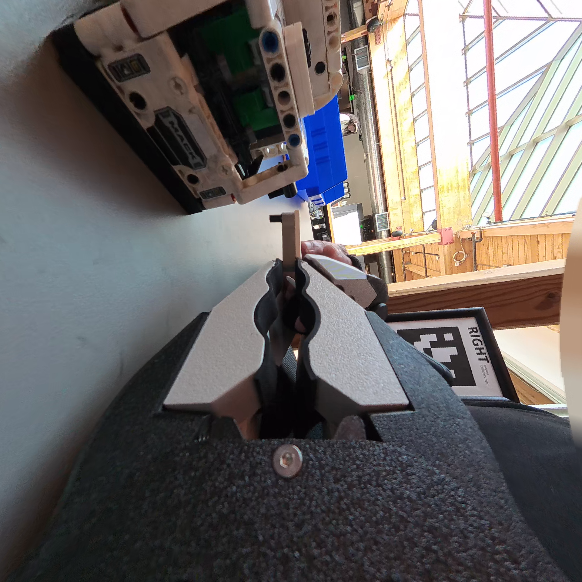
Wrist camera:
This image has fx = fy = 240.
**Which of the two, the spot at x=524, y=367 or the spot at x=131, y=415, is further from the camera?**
the spot at x=524, y=367

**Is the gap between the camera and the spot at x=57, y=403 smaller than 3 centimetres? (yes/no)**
no

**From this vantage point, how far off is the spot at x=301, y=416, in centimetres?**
20.6 centimetres

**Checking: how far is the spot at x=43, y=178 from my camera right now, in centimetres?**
6.4 centimetres

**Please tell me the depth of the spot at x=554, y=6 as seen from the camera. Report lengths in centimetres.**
413.2 centimetres

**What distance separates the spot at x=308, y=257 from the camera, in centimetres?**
15.7 centimetres

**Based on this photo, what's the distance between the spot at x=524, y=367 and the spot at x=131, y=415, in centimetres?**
342.5 centimetres

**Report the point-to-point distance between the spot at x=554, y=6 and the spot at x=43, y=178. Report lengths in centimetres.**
774.1 centimetres

